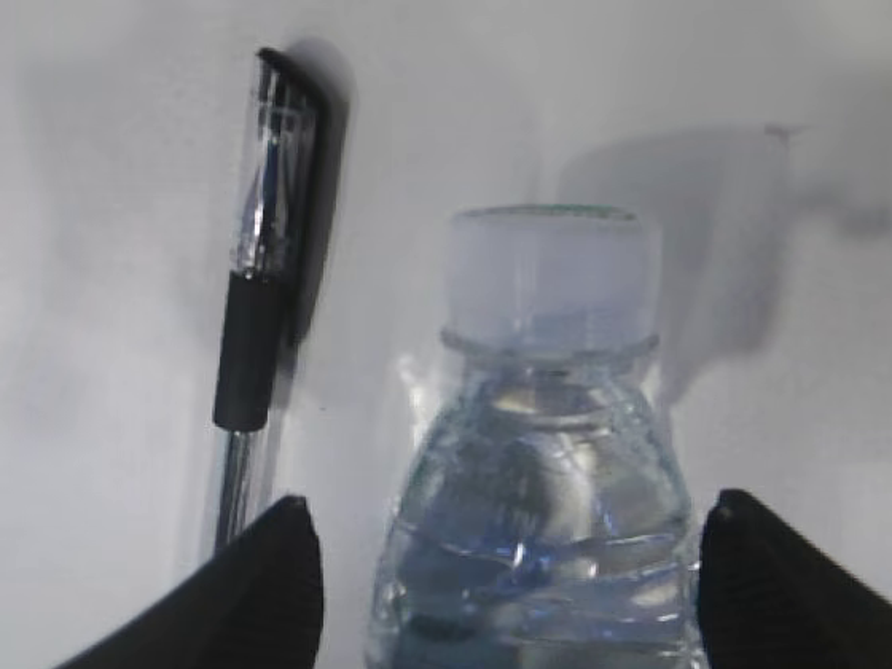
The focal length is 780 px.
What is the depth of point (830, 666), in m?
0.076
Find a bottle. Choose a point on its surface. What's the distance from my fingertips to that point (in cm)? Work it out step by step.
Where the fingertips would meet: pixel (505, 516), depth: about 12.1 cm
Bottle: pixel (532, 633), depth: about 14.3 cm
Ahead = object depth - fingertip depth = 14.3 - 12.1 = 2.2 cm
Right of the fingertips: about 0.5 cm
Down from the fingertips: about 2.6 cm
Straight-line distance = sqrt(ahead^2 + right^2 + down^2) = sqrt(2.2^2 + 0.5^2 + 2.6^2) = 3.4 cm
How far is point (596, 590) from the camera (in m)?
0.146
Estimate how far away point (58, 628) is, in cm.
17.2
